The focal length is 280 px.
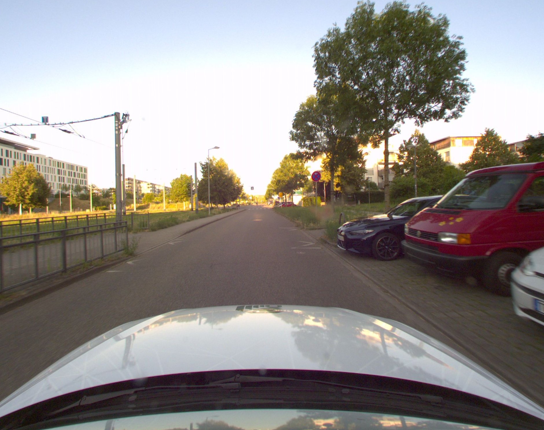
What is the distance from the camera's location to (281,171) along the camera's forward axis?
140 feet

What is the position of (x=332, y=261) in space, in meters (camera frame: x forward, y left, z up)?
(7.10, -1.45, -1.12)

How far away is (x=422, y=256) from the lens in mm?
4922

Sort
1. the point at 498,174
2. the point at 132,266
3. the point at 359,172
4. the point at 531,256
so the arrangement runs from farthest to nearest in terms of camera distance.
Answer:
the point at 359,172, the point at 132,266, the point at 498,174, the point at 531,256

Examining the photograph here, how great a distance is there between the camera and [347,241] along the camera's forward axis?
7.46 meters

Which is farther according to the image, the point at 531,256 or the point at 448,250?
the point at 448,250

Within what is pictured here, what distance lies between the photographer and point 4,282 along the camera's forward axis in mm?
5290

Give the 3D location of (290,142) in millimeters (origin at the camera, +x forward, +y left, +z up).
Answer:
(19113, -1233, 4935)

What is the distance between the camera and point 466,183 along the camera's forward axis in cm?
556

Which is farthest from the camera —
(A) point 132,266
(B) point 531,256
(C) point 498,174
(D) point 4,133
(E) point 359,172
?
(E) point 359,172

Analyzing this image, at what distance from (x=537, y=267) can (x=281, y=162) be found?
40.1 m

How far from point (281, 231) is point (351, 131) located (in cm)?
554

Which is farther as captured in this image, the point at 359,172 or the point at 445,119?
the point at 359,172

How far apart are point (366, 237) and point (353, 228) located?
1.35 feet

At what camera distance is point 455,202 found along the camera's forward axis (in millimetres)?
5179

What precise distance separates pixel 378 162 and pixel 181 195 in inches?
1792

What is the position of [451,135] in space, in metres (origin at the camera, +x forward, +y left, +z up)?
(65.27, -40.45, 17.96)

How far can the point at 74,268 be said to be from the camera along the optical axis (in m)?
6.18

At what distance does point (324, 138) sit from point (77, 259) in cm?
1720

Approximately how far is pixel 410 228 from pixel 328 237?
4.77m

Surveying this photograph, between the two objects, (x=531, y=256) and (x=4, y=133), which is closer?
(x=531, y=256)

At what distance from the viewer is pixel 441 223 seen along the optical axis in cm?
478

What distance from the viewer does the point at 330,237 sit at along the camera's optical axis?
10.0 metres
